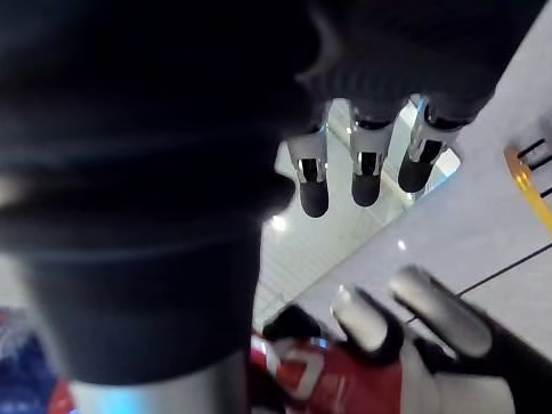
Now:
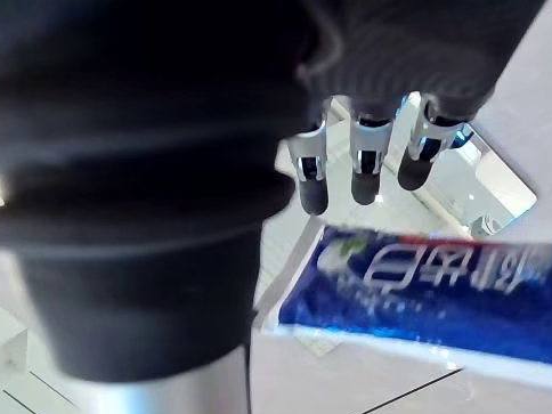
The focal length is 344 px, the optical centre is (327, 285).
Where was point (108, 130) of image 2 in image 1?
on the gripper
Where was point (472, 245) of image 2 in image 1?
moved
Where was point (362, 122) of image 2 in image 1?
on the gripper
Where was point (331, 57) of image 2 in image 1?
on the gripper
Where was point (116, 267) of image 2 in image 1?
on the gripper
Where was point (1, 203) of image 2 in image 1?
on the gripper
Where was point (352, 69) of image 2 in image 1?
on the gripper
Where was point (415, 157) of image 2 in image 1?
on the gripper
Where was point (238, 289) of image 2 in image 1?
on the gripper
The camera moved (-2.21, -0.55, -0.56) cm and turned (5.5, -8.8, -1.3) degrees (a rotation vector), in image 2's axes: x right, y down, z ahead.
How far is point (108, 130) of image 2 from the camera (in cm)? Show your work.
Match in image 1: it moves with the camera, so can't triangulate
Depth: about 4.7 cm
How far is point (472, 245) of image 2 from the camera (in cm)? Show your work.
Match in image 1: it moved, so can't triangulate
Depth: about 12.4 cm
